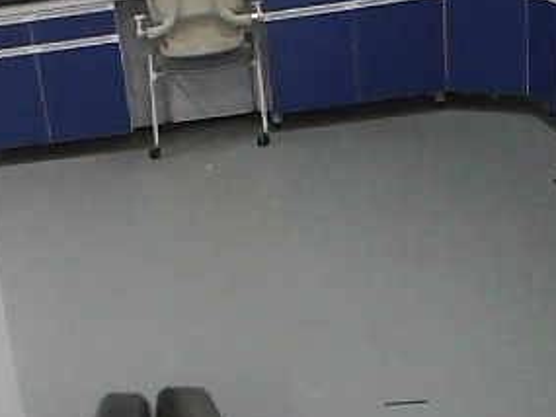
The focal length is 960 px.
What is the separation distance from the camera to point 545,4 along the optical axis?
3.908 meters

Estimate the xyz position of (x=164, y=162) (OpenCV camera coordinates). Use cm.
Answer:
(-49.7, -20.3, 424.3)

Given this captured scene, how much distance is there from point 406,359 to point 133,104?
2615 millimetres

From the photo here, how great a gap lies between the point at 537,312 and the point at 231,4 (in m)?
2.165

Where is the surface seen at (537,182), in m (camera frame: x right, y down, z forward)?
(0.876, -0.089, 3.468)

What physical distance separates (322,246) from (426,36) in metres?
1.706

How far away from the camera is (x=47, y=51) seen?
431.5cm

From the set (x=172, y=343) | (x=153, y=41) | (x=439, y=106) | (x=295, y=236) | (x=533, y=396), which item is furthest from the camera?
(x=439, y=106)

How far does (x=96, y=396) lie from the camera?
2.271m

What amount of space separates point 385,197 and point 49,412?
5.348 ft

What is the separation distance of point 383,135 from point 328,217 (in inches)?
39.67

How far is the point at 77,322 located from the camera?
8.809 feet

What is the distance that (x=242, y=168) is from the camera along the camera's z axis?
4008 millimetres

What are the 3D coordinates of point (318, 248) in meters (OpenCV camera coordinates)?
(0.127, 0.126, 3.068)

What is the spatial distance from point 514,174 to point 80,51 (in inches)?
77.46

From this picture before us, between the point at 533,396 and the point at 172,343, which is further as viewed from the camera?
the point at 172,343

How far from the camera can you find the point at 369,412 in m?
2.129

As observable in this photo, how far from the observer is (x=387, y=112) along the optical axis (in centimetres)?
466.9

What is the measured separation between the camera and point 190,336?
2.549 metres

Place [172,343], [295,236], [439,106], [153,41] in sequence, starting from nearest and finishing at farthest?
[172,343] < [295,236] < [153,41] < [439,106]

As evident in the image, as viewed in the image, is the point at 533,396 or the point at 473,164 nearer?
the point at 533,396

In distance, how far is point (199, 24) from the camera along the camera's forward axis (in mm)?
4162
